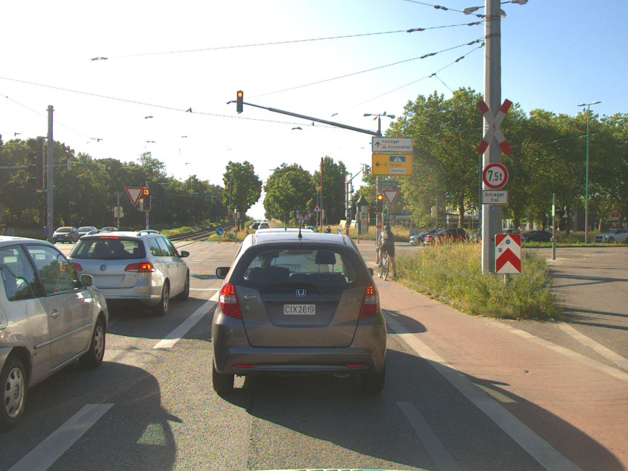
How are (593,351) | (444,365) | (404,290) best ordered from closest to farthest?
(444,365) → (593,351) → (404,290)

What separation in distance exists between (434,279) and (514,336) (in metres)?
6.37

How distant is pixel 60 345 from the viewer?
18.7 ft

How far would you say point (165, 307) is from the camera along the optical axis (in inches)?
458

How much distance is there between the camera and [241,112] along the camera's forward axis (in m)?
26.6

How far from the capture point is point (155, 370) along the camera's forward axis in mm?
7026

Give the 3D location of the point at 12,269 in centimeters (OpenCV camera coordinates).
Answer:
(-257, 27, 543)

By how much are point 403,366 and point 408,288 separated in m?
10.4

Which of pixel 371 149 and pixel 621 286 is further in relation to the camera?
pixel 371 149

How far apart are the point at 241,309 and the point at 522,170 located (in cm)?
7373

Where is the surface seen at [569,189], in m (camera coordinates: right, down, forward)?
(31.07, -5.35, 78.12)

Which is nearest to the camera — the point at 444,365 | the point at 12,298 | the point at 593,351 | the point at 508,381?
the point at 12,298

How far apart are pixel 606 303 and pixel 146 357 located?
36.4 ft

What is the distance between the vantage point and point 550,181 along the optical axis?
263 feet

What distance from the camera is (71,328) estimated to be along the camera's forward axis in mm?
6061

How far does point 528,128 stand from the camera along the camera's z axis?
7969 centimetres

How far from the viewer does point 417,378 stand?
6.97 metres

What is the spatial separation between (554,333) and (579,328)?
96 centimetres

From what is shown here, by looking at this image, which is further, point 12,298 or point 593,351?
point 593,351

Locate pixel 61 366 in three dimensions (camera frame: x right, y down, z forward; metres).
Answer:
(-2.32, 1.15, 5.87)

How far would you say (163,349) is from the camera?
8263 mm

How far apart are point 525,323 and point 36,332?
8605mm

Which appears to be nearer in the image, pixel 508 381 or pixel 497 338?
pixel 508 381
